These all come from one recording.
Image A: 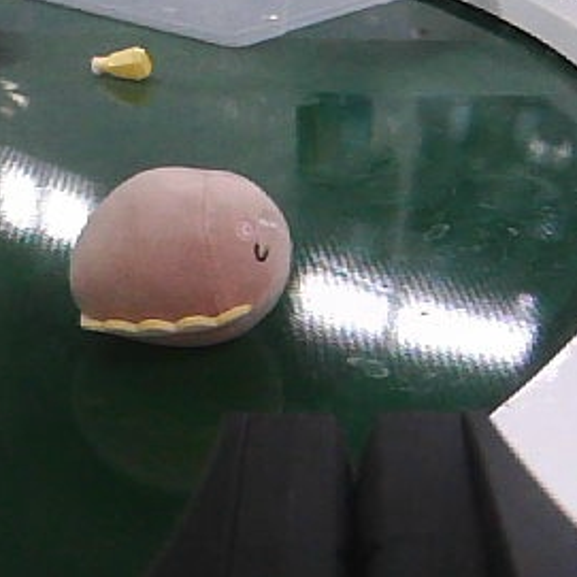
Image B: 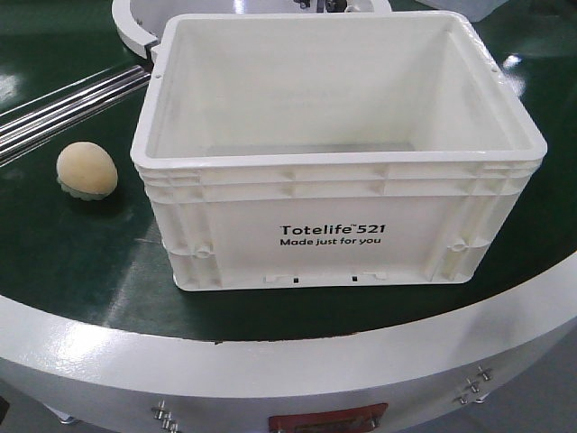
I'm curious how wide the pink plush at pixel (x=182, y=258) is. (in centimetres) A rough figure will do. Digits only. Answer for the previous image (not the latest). 9
